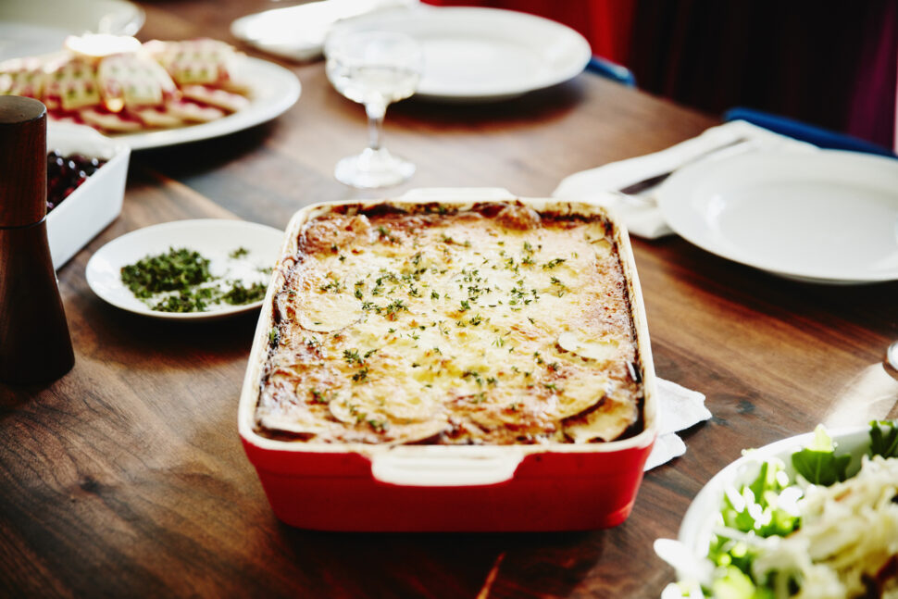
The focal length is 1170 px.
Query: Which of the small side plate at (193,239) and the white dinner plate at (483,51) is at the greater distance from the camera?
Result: white dinner plate
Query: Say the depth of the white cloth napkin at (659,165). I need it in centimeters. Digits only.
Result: 96.0
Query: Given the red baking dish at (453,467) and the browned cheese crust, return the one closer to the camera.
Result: red baking dish
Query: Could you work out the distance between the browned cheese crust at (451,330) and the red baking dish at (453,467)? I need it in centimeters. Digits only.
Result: 11.9
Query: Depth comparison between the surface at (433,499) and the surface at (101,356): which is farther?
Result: surface at (101,356)
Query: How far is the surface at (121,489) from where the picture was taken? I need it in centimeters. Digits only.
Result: 66.8
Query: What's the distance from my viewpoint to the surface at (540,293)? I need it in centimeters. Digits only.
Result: 71.4
